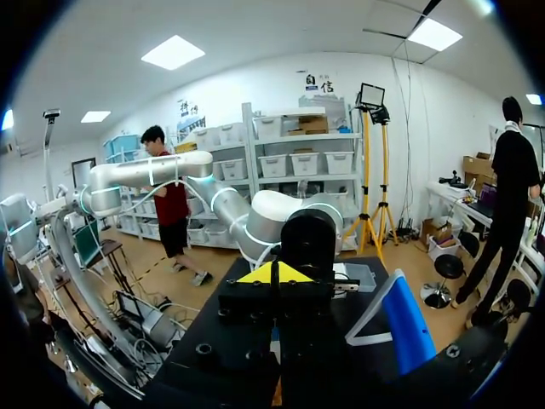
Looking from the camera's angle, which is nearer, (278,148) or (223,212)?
(223,212)

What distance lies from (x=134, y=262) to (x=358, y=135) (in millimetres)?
3387

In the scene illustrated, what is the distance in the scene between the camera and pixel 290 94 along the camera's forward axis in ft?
6.702

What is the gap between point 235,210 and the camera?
0.470 meters

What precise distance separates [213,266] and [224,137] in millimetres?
1520

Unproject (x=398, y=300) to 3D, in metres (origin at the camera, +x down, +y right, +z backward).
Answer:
(0.174, 0.210, -0.219)

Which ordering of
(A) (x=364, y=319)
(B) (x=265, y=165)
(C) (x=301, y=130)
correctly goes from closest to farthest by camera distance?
(A) (x=364, y=319) < (C) (x=301, y=130) < (B) (x=265, y=165)

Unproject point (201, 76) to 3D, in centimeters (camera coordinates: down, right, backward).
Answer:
(-193.0, -117.1, -216.2)

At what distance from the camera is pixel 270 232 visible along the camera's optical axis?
366mm

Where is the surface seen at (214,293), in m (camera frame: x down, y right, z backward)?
(0.366, -0.240, -0.601)

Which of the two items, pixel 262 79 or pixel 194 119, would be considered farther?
pixel 194 119

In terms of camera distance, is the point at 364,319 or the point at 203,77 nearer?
the point at 364,319

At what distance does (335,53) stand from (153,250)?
157.40 inches

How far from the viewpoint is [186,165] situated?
0.570 meters

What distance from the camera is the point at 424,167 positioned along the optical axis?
1.889 m

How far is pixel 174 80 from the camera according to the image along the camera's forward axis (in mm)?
2043

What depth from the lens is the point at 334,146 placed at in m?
2.063

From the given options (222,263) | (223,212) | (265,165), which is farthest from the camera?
(222,263)

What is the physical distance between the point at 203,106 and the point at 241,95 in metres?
0.630

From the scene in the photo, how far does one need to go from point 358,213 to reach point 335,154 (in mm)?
696

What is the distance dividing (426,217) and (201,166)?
297.6cm

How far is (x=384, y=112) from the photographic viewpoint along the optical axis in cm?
142.7

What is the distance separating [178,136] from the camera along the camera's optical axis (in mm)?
2463
